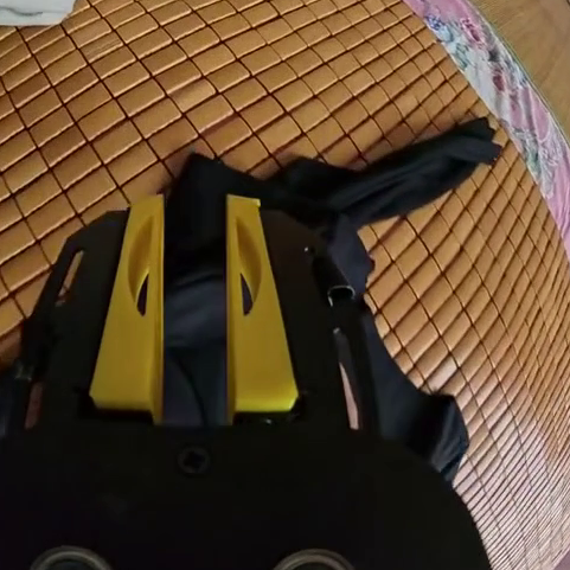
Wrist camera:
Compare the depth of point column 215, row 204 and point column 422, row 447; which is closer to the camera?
In the comparison between point column 215, row 204 and point column 422, row 447, the closer to the camera is point column 215, row 204.
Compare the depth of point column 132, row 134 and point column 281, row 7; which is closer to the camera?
In the comparison between point column 132, row 134 and point column 281, row 7, the closer to the camera is point column 132, row 134.
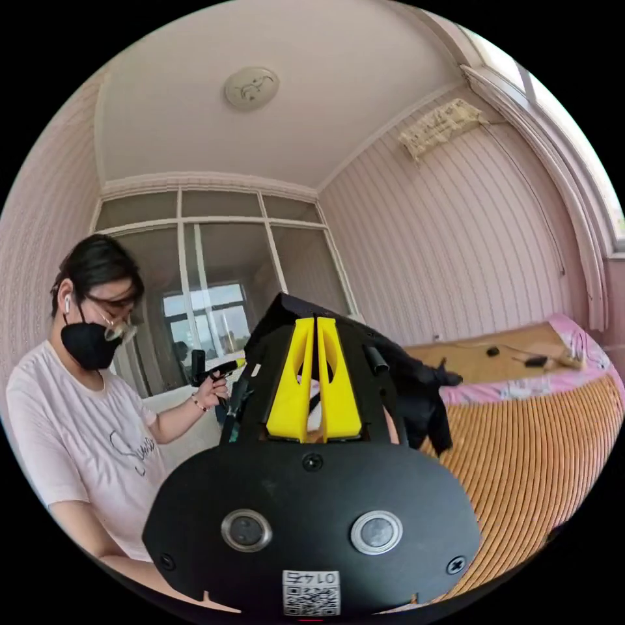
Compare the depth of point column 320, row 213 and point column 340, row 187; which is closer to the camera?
In the comparison between point column 320, row 213 and point column 340, row 187, the closer to the camera is point column 340, row 187.
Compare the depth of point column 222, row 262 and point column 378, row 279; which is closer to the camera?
In the comparison between point column 222, row 262 and point column 378, row 279, the closer to the camera is point column 222, row 262.
